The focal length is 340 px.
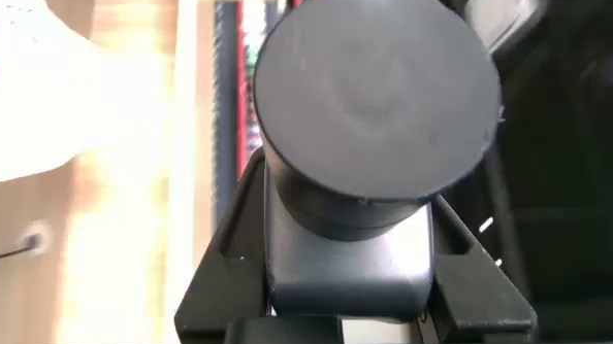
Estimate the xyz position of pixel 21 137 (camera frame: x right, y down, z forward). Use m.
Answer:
(-0.398, -0.048, 0.458)

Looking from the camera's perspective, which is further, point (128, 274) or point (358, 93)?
point (128, 274)

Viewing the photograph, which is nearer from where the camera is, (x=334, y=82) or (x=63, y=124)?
(x=334, y=82)

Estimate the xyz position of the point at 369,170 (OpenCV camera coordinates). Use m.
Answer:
(0.009, 0.000, 0.050)

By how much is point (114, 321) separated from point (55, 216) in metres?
0.212

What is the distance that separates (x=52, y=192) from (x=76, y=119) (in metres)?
0.184

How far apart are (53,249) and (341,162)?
696 mm

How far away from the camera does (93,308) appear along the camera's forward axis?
1.883 feet

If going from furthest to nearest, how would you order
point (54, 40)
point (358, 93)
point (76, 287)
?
point (76, 287) > point (54, 40) > point (358, 93)

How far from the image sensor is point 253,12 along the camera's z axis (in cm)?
82.8

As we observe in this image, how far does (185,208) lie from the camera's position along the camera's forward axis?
1.577 ft

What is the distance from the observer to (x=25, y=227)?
20.02 inches

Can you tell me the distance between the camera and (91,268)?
59.1 centimetres

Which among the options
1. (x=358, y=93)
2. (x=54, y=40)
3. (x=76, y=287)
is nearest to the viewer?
(x=358, y=93)

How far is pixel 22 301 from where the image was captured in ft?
1.626

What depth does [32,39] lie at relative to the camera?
45.2 cm

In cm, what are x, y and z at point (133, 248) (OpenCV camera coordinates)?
(-31.3, 14.0, 60.3)

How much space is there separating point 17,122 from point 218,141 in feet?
1.060

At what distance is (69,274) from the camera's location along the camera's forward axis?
1.925 feet

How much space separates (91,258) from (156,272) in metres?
0.123

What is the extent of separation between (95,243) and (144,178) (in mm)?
145

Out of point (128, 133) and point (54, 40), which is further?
point (128, 133)

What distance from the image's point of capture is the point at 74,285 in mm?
582
